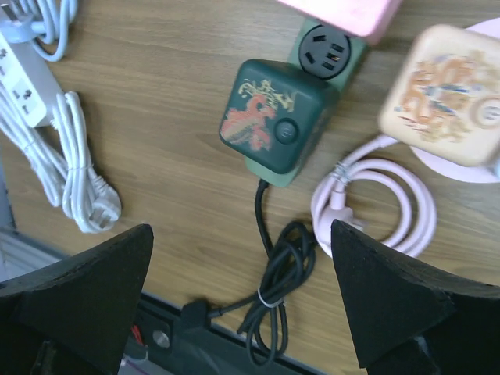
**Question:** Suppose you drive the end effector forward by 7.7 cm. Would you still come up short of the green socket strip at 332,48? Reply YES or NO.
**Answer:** YES

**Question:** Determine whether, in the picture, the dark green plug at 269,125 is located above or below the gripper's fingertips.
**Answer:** The dark green plug at 269,125 appears above the gripper's fingertips in the picture.

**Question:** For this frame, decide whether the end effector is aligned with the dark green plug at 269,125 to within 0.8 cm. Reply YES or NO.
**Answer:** NO

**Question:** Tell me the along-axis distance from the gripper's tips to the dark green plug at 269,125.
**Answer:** Still 0.067 m.

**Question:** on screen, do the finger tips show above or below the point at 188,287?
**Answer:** In the photo, the finger tips are above the point at 188,287.

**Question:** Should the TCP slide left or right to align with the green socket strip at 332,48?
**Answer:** Looks like right.

